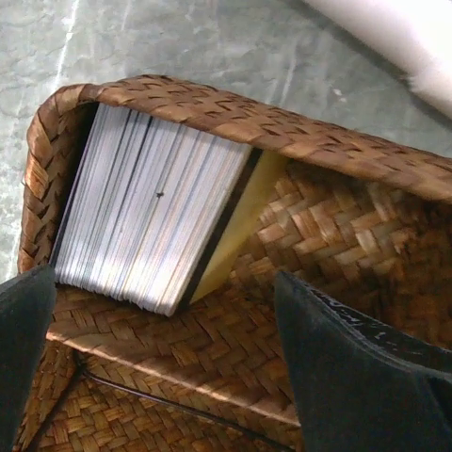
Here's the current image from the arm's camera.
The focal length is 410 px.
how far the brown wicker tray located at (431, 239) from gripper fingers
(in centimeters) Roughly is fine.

about 12 centimeters

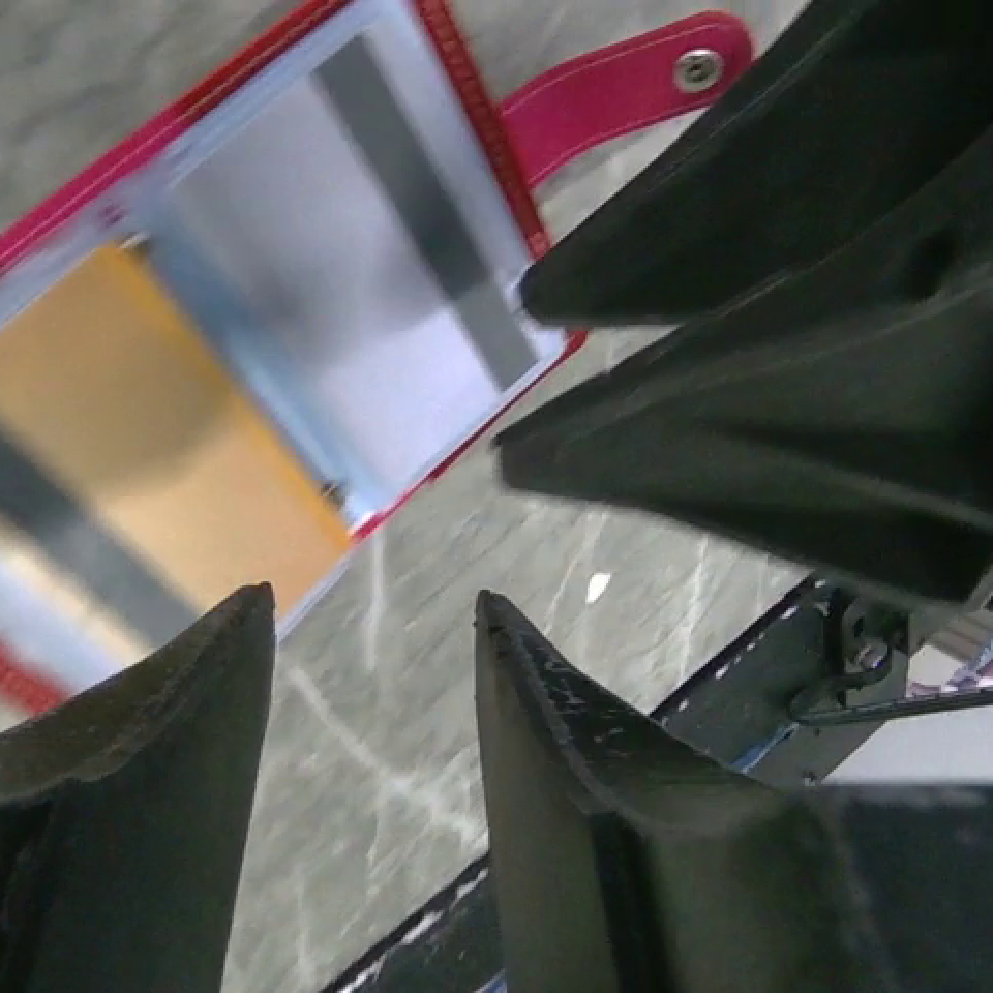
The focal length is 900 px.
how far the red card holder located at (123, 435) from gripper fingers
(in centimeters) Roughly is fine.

about 6 centimeters

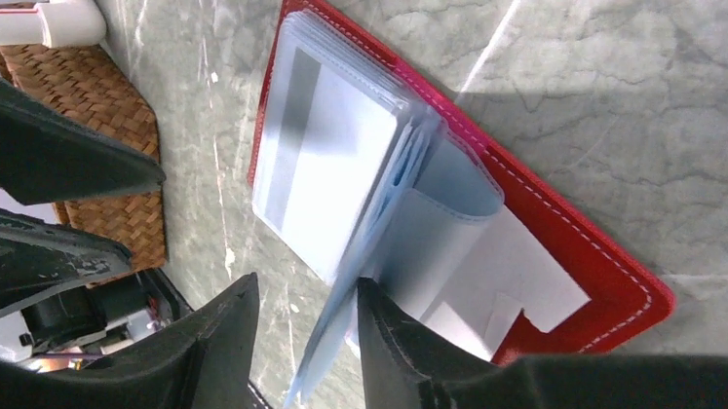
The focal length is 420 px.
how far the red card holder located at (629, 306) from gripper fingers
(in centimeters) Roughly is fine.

about 9 centimeters

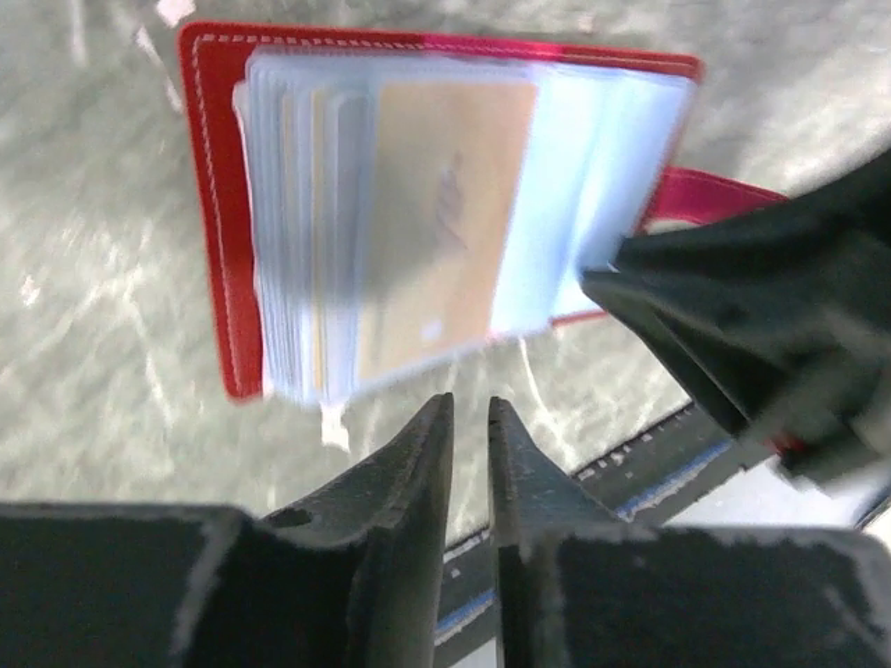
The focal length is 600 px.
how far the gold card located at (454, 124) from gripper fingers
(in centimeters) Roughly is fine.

about 7 centimeters

